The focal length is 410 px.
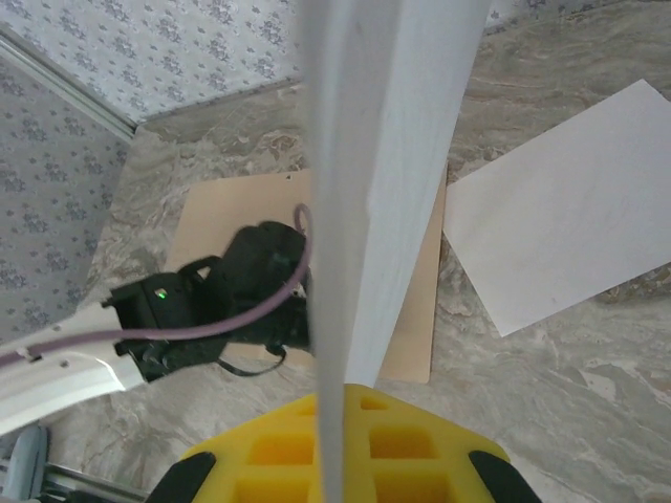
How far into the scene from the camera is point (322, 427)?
0.071 metres

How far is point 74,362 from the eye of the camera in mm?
298

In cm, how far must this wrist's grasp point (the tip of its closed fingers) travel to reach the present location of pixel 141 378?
29.0

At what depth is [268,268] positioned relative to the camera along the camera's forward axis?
0.350 m

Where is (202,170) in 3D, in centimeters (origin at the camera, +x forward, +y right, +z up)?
(79.1, -26.0, 15.8)

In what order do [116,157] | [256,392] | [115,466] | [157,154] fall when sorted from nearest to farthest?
[256,392], [115,466], [157,154], [116,157]

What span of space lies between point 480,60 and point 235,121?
46.0 centimetres

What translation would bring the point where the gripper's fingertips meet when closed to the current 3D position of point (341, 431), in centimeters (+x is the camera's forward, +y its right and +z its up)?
(-2.4, 0.0, 0.5)

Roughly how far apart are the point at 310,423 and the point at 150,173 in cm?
90.3

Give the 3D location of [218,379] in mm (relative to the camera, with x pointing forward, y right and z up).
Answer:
(605, -175, -190)

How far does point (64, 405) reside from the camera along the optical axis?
1.016 feet

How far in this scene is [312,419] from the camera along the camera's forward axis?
0.076m

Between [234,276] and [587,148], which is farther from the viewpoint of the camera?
[587,148]

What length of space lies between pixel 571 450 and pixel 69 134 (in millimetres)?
1040

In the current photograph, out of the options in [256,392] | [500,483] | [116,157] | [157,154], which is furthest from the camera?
[116,157]

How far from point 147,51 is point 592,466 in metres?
0.920

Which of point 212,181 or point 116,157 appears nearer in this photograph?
point 212,181

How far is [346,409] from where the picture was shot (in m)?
0.078

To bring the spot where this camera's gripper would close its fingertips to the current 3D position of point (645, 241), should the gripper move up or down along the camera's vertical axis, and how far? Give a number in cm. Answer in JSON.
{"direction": "up", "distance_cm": 4.7}

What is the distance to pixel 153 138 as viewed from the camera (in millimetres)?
903

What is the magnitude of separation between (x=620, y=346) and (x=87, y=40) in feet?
3.165

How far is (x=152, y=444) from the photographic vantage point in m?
0.613

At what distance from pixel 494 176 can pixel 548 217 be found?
3.48 inches

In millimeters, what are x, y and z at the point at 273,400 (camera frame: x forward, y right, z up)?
(556, -87, -203)

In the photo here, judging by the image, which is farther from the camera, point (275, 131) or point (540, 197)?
point (275, 131)

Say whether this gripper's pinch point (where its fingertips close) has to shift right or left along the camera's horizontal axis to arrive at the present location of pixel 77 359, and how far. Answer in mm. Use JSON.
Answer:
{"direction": "left", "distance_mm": 193}

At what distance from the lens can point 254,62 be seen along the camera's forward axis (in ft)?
2.478
